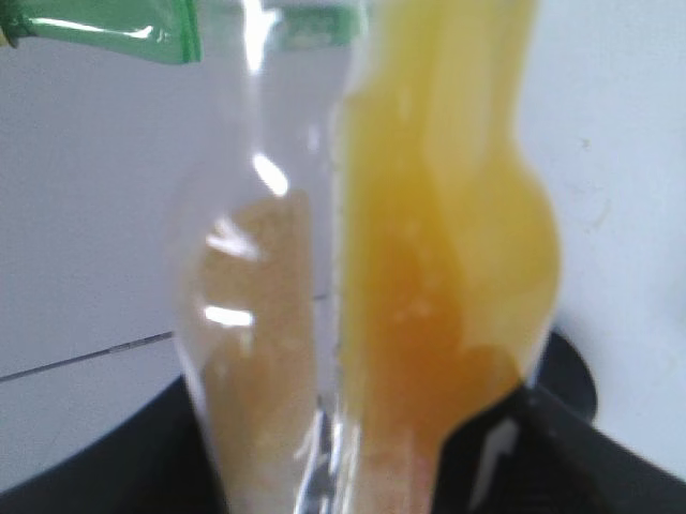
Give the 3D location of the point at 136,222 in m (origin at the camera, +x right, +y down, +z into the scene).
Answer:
(-0.142, -0.012, 0.365)

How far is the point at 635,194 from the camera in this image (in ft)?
0.695

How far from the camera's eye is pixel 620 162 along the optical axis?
215 mm

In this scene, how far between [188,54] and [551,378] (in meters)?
0.227

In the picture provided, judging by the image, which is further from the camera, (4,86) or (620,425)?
(4,86)

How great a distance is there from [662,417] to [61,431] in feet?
1.192

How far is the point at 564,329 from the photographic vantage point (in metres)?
0.271

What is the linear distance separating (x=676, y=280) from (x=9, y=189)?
378mm

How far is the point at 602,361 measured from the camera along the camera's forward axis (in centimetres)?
25.0

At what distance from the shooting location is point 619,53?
204mm

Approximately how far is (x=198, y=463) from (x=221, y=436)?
12 mm

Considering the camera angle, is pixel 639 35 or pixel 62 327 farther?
pixel 62 327

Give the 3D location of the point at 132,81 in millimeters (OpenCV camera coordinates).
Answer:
(-142, -106, 358)

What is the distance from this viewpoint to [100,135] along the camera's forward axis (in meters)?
0.355

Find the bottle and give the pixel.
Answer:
[429,268]

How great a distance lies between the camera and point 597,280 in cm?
24.1

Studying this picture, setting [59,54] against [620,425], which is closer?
[620,425]

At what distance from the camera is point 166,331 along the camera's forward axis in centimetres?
37.5
